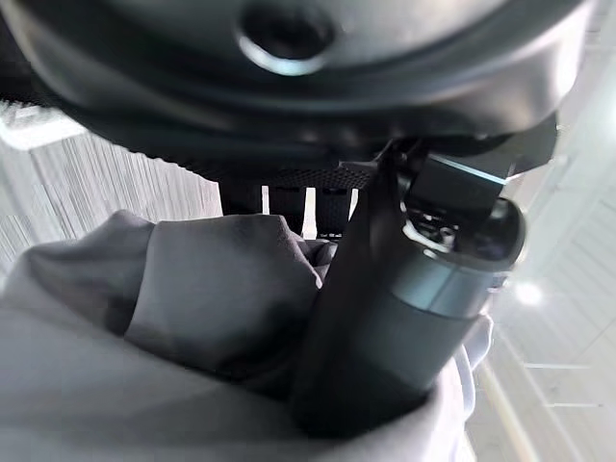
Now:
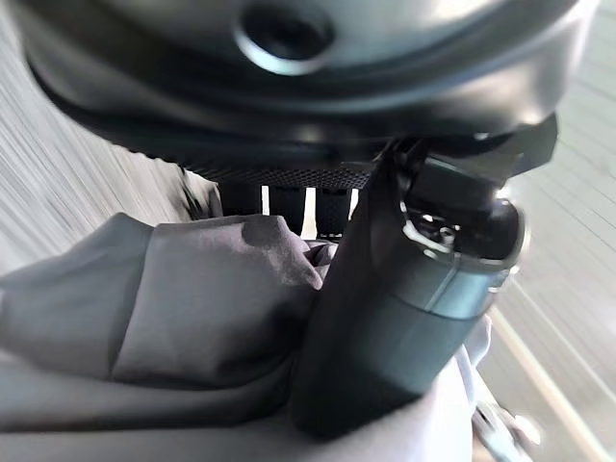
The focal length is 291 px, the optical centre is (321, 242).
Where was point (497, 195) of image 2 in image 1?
on the gripper
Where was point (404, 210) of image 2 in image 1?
on the gripper
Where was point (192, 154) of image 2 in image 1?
on the gripper
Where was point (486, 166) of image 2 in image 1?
on the gripper
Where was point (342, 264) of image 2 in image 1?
on the gripper
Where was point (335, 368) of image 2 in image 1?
on the gripper
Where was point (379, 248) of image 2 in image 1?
on the gripper
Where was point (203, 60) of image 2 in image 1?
on the gripper
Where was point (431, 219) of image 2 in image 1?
on the gripper
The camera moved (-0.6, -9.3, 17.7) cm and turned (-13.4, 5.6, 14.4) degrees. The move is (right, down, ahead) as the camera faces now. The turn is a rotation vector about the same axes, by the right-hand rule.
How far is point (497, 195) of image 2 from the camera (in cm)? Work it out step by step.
Match in image 1: it moves with the camera, so can't triangulate
Estimated depth ≈ 6.4 cm
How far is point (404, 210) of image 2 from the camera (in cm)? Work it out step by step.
Match in image 1: it moves with the camera, so can't triangulate
Estimated depth ≈ 5.8 cm
